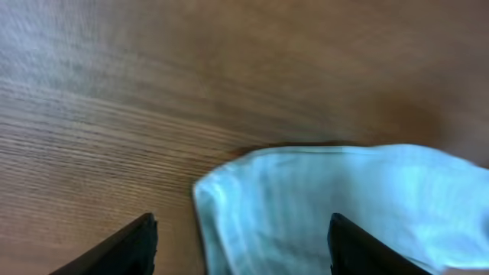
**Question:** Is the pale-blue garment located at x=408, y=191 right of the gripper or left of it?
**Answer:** right

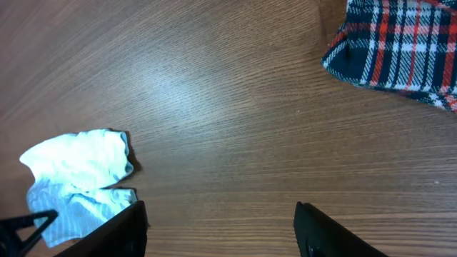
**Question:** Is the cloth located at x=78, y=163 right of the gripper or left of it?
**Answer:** left

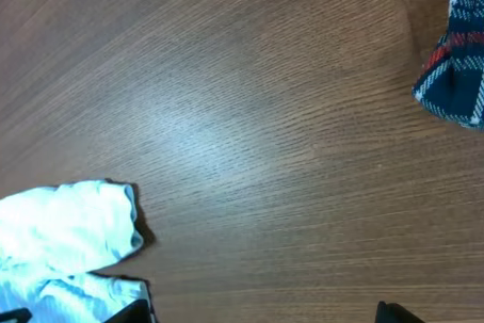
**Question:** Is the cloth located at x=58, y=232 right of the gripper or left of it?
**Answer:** left

